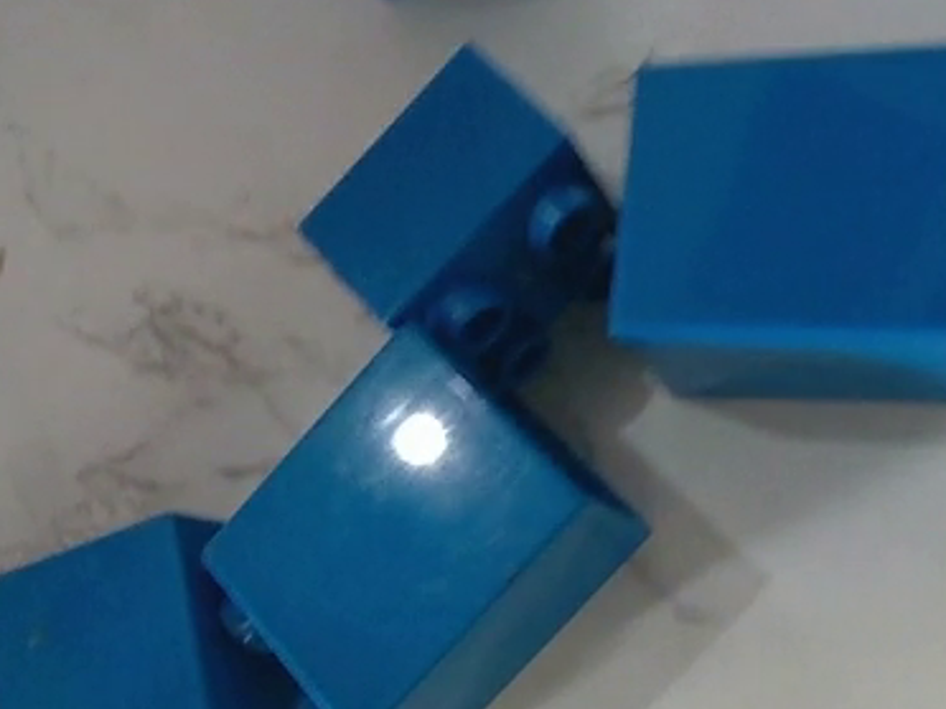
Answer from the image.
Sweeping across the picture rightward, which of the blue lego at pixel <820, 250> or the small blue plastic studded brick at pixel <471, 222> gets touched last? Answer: the blue lego
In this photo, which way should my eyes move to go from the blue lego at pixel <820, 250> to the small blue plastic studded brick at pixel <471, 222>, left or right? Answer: left
